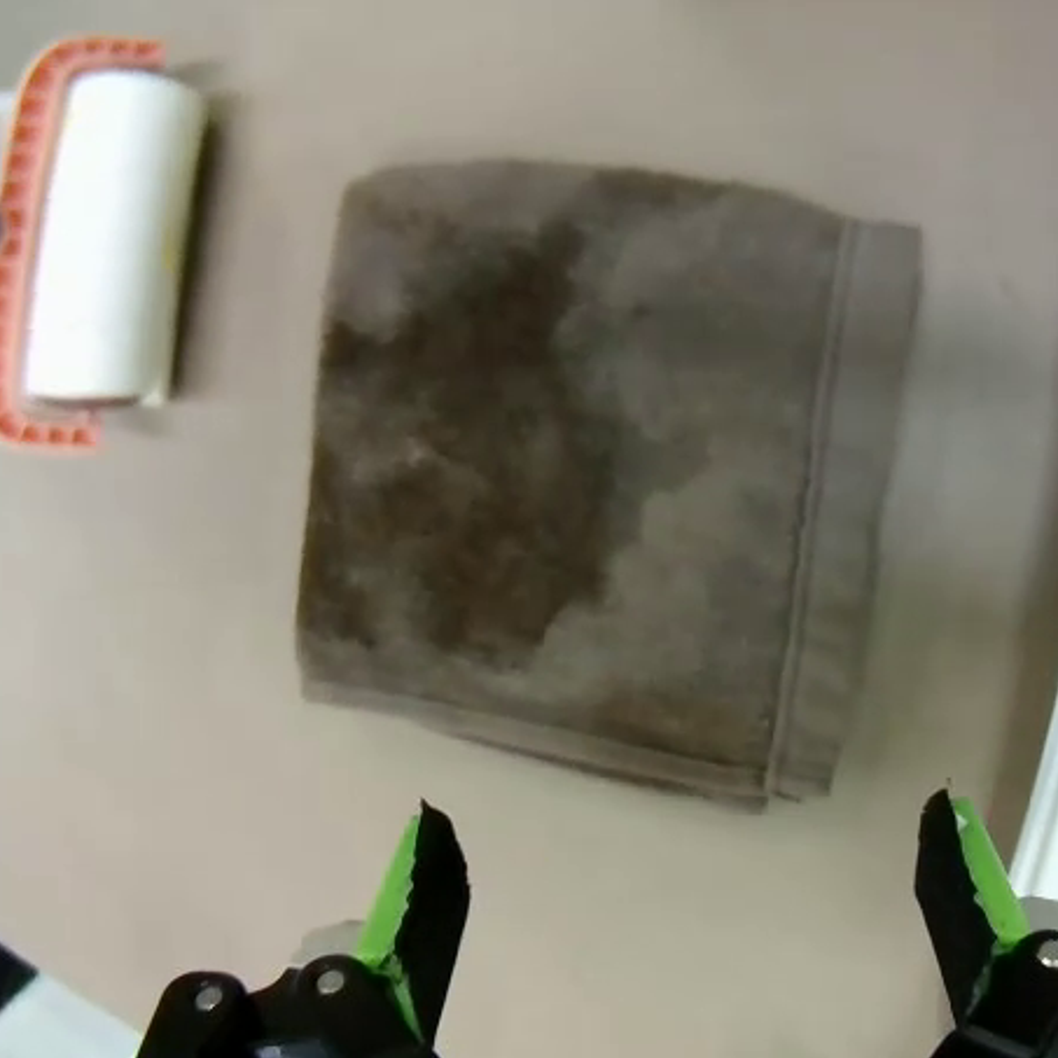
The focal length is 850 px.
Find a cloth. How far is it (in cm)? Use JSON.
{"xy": [589, 461], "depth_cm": 22.7}
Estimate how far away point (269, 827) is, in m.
0.29
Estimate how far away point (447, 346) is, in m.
0.23
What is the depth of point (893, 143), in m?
0.20
